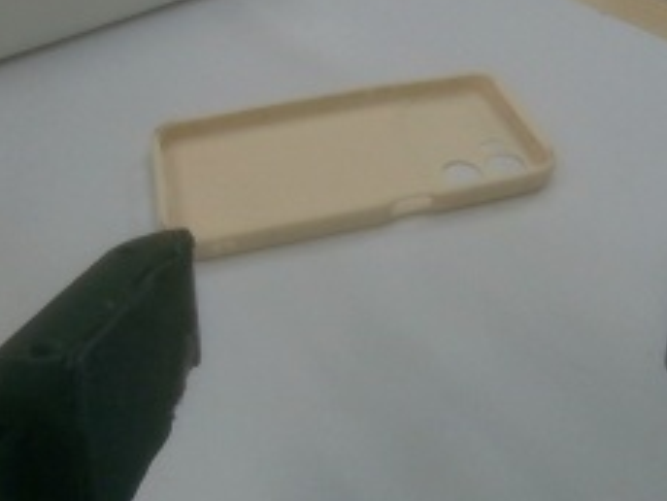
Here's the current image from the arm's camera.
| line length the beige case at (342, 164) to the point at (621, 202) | 12.1 centimetres |
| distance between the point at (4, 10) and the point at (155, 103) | 9.4 centimetres |
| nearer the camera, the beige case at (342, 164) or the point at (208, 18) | the beige case at (342, 164) |
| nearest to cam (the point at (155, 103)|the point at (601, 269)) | the point at (601, 269) |
